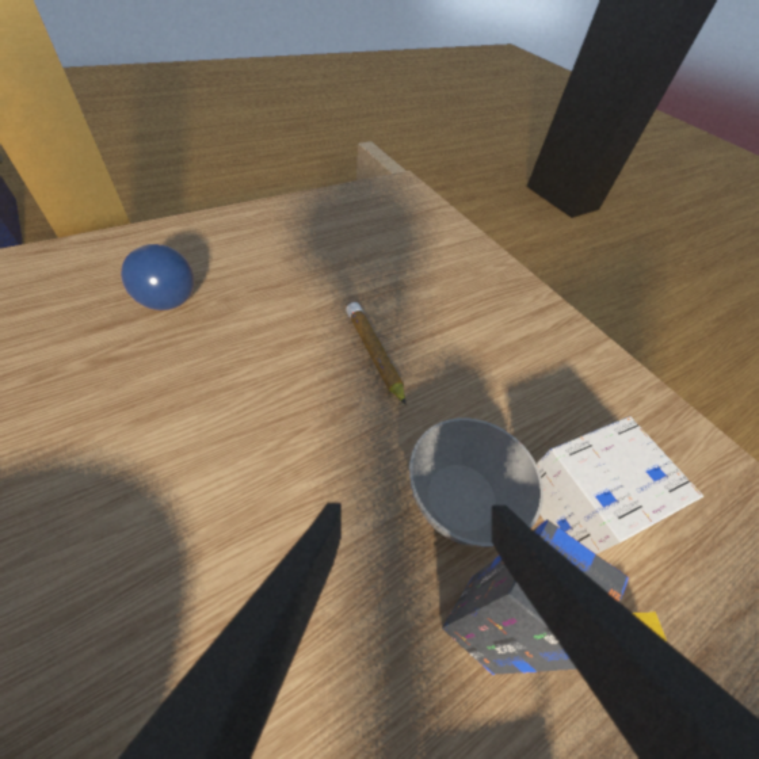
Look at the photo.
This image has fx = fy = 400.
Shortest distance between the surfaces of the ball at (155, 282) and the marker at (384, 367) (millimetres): 162mm
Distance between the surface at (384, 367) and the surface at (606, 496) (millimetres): 213mm
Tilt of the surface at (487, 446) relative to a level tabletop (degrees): 63 deg
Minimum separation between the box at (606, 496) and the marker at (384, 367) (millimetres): 121mm
